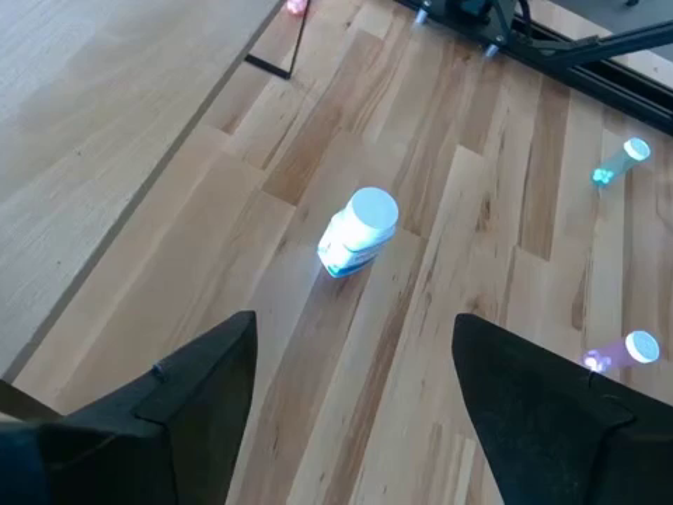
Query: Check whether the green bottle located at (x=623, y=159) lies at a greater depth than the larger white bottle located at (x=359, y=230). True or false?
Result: true
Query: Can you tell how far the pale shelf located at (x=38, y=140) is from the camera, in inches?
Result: around 9.1 inches
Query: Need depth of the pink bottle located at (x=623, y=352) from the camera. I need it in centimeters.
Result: around 39.9 centimeters
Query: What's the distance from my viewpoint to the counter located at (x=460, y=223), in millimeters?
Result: around 475 millimeters
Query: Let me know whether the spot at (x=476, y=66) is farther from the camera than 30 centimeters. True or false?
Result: true
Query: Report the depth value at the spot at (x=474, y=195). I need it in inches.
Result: around 19.6 inches
